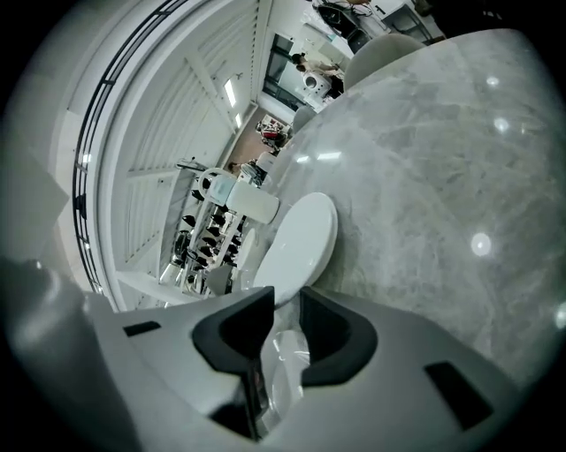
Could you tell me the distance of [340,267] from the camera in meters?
0.119

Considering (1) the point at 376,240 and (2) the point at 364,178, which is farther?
(2) the point at 364,178

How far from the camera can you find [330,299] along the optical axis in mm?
79

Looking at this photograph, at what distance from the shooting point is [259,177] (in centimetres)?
186.2

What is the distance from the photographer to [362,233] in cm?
11.3

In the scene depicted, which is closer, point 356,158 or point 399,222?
point 399,222

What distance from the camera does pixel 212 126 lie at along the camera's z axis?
9.876ft

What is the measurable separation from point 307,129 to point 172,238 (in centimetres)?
240.0

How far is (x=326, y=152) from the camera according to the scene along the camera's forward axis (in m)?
0.239

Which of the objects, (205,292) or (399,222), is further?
(205,292)

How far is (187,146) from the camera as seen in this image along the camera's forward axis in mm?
2460

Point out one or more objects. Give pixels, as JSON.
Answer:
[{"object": "white plate", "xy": [301, 245]}]

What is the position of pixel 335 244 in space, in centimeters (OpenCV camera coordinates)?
(5.1, 2.2, 13.6)

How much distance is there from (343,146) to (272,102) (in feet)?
18.006

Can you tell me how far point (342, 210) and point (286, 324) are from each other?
0.157 metres

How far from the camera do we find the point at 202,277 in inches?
73.68

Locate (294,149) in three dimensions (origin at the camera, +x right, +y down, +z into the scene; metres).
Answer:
(0.026, -0.298, 0.501)

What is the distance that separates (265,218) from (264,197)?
0.183 ft
